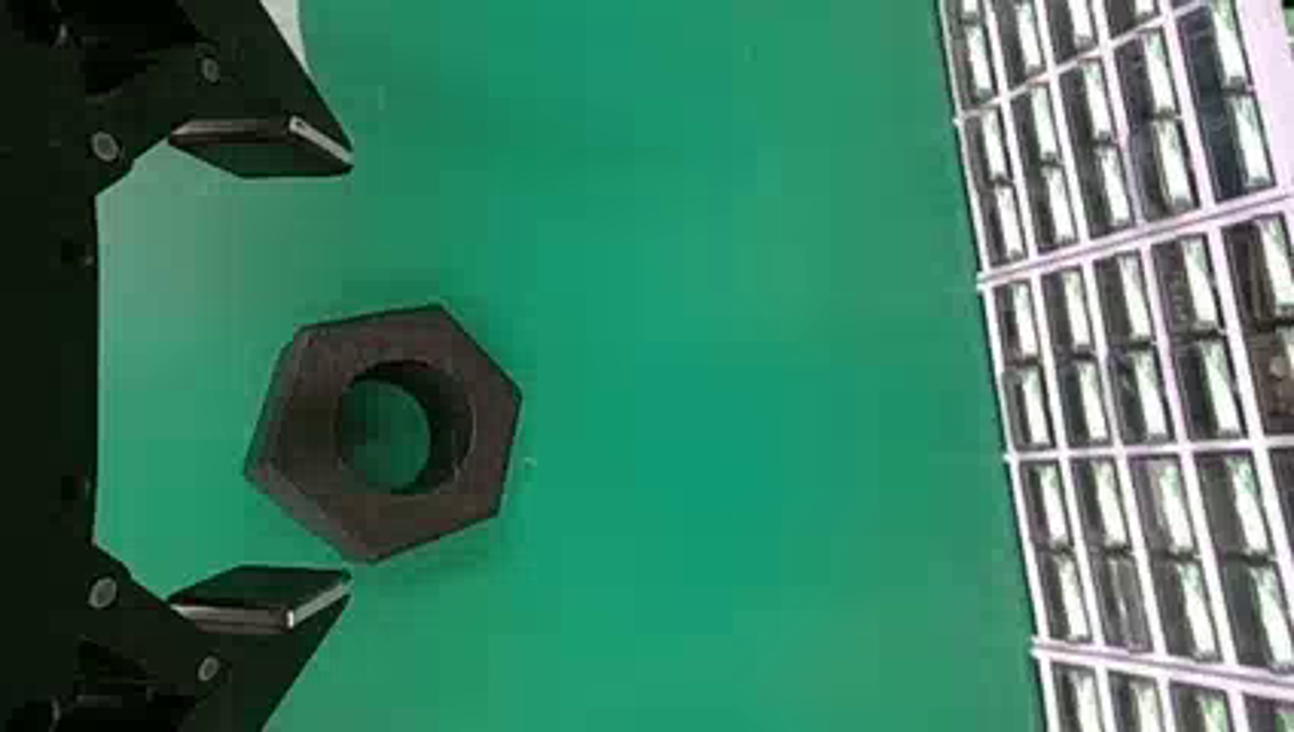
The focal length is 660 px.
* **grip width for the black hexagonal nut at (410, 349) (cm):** 8
